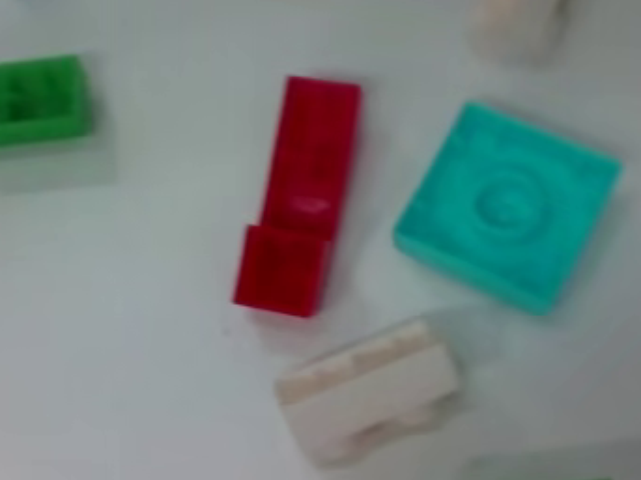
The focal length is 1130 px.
Which way, left or right in the camera's view, would the teal block at pixel 509,208 move if kicked on the side turned toward the dark red block at pixel 299,195?
right
Suppose wrapping paper unrolled sideways across the frame reached the dark red block at pixel 299,195 first and the teal block at pixel 509,208 second. Which edge, right or left, did it start at?
left
